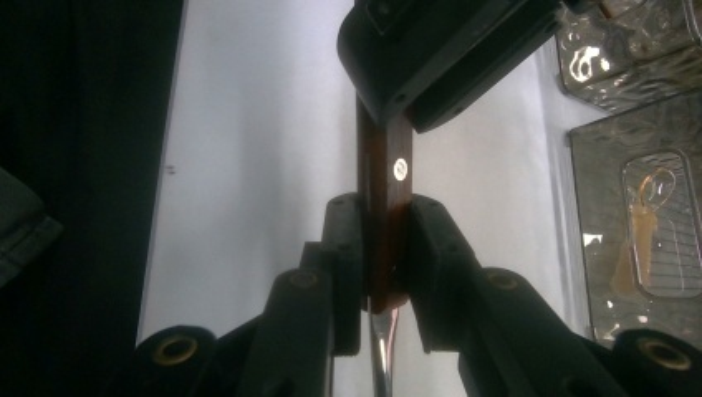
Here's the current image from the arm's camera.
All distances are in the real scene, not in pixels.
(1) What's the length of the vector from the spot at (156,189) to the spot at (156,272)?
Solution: 0.026 metres
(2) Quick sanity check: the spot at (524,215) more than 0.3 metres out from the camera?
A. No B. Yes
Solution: A
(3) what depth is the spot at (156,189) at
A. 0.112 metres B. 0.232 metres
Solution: A
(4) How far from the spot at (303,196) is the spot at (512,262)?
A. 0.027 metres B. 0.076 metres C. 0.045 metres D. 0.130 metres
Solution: D
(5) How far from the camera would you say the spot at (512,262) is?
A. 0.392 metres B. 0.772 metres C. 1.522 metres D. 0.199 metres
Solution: D
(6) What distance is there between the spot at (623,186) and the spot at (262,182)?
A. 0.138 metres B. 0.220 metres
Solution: B
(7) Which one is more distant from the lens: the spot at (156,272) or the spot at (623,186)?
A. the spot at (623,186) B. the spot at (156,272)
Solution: A
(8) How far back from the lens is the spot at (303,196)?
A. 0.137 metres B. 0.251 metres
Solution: A
